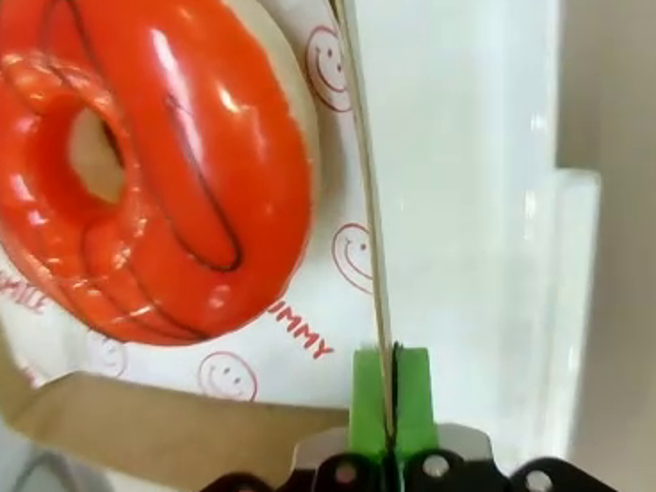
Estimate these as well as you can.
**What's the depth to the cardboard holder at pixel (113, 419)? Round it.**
18 centimeters

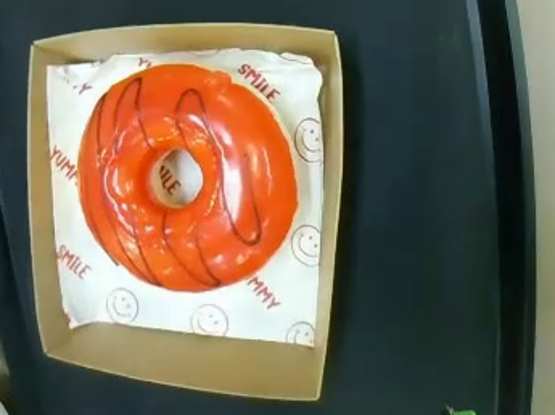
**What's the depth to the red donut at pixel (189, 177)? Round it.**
24 centimeters

